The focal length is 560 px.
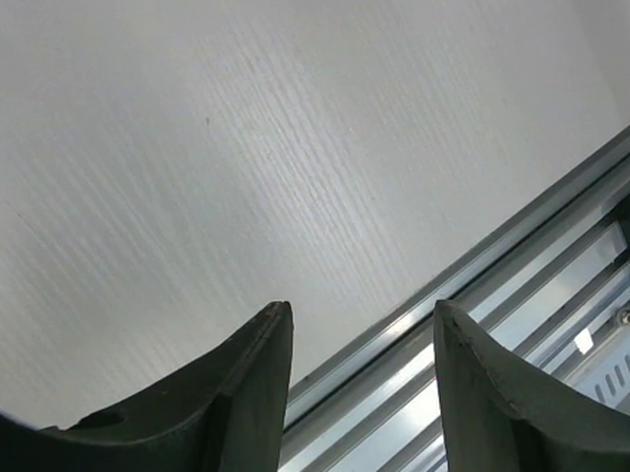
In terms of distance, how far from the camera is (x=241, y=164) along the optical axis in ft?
0.832

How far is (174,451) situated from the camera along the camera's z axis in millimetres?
62

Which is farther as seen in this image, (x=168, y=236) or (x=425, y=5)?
(x=425, y=5)

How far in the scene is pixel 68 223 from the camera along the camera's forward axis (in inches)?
9.02

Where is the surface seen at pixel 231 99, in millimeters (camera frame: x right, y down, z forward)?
(-36, -60, 250)

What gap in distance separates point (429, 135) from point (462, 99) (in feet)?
0.095

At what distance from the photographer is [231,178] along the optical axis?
25.2cm

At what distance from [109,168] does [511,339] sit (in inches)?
9.27

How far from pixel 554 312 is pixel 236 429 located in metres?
0.295

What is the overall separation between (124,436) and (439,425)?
271 millimetres

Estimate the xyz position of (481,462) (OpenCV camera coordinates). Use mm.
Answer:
(27, 37, 89)

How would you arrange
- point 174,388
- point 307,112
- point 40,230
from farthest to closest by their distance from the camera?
point 307,112
point 40,230
point 174,388

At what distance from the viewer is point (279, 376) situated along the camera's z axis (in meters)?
0.128

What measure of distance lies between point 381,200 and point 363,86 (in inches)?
2.21

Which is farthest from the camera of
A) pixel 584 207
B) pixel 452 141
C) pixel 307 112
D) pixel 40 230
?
pixel 584 207

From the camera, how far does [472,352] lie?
10.4 centimetres

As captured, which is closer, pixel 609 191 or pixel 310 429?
pixel 310 429

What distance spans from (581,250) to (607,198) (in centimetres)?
3.7

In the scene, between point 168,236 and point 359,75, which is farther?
point 359,75

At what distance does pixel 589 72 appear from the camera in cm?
33.0

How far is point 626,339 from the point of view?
356mm

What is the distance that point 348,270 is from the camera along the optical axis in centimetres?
27.8

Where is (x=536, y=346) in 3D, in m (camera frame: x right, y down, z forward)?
(0.134, 0.067, 0.330)
